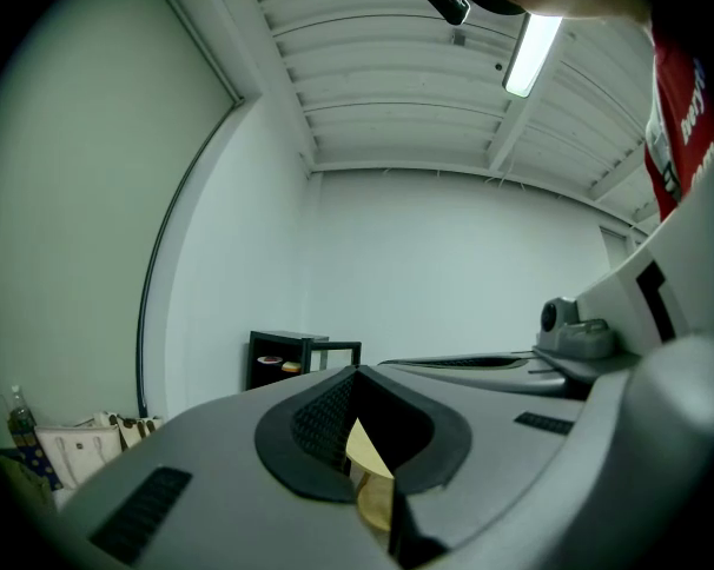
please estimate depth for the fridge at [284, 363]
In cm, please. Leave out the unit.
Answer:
93.3
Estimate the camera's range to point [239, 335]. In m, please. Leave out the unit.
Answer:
0.980
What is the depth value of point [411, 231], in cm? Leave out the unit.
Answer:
154.3
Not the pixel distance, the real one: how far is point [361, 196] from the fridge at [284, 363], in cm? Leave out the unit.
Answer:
160.8
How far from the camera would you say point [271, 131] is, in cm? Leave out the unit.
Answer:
100.6
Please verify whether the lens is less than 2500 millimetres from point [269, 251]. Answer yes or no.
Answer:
yes
